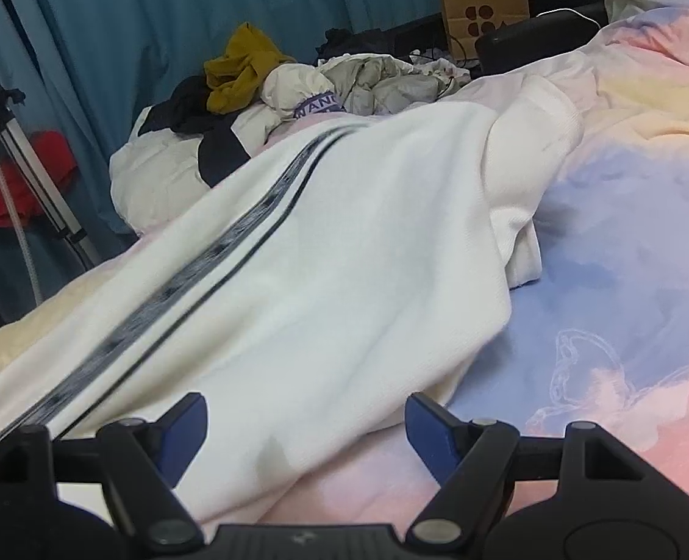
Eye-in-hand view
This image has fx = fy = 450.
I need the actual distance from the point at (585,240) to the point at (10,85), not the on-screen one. Just about 163.1 cm.
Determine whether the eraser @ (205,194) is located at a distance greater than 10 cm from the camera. I don't see an eraser.
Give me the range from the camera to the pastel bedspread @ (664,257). Roughly 26.7 cm from the viewpoint.
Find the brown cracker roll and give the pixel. I can't see the brown cracker roll here.
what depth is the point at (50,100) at Roughly 118.2 cm.
